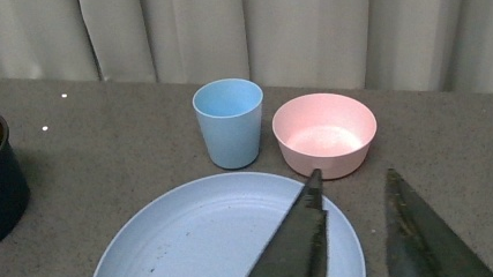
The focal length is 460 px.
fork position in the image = Not found.
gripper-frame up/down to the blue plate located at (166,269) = 27.8 cm down.
